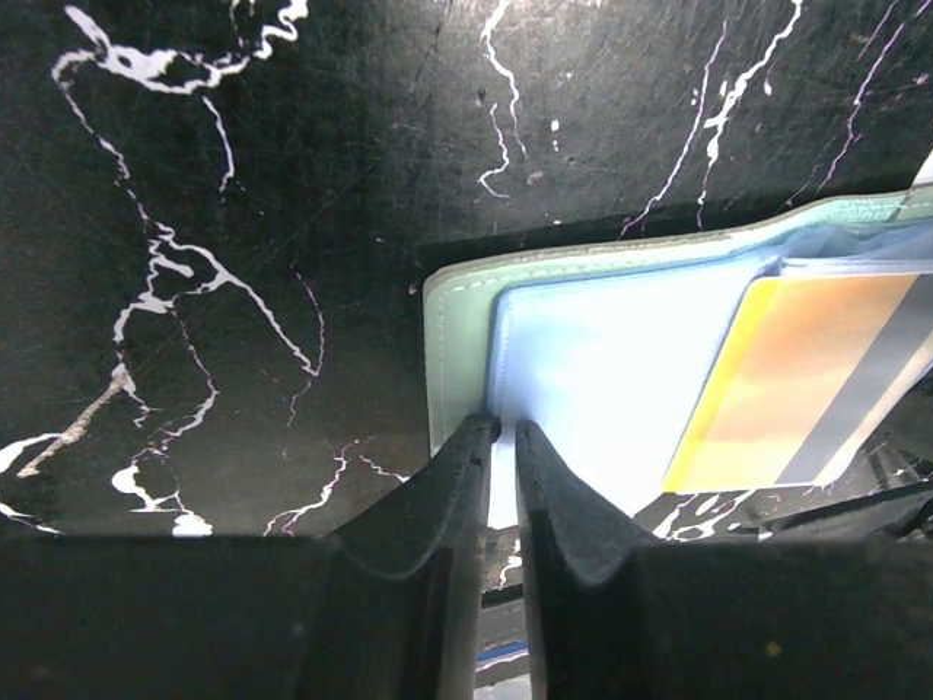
lateral correction for the orange credit card located at (808, 366) (centimeters; positive means left): -8
camera depth of the orange credit card located at (808, 366) (centimeters): 16
